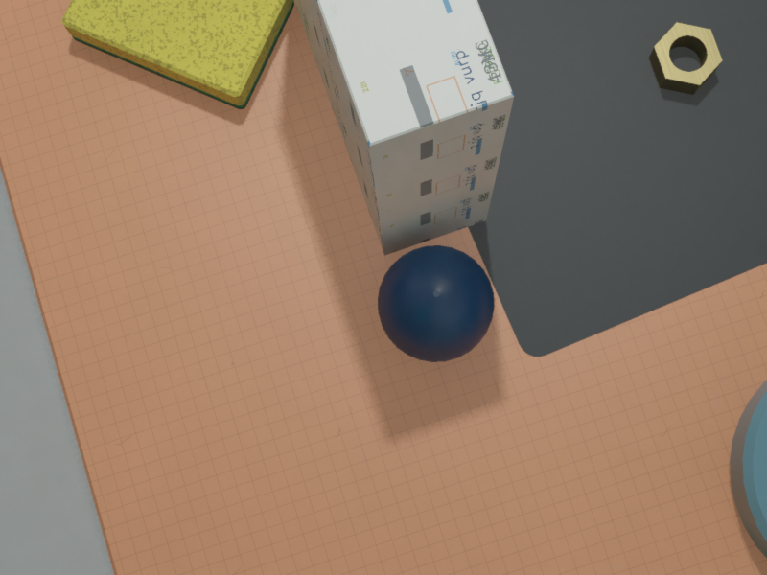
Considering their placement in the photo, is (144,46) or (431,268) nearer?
(431,268)

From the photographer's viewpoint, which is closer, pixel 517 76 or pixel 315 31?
pixel 315 31

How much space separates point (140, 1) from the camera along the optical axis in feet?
2.277

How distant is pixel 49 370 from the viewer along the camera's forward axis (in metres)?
1.369

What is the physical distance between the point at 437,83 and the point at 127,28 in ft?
0.877

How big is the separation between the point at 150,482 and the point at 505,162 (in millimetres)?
256

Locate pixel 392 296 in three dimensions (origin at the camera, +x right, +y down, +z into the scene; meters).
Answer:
(0.005, 0.005, 0.636)

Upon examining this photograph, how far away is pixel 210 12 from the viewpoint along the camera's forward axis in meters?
0.692

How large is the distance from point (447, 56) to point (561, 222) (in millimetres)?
222

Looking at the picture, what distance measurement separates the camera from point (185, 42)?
0.689 meters

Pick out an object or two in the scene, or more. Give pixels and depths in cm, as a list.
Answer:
- nut (689, 40): 69.6 cm

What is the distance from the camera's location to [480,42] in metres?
0.488

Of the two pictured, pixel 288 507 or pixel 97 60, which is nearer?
pixel 288 507

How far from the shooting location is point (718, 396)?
0.673 m

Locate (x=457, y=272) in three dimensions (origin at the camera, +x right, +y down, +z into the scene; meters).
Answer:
(0.037, -0.007, 0.632)

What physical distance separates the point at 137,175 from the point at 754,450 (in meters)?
0.356

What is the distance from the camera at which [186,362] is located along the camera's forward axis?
684mm

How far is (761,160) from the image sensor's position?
2.278ft
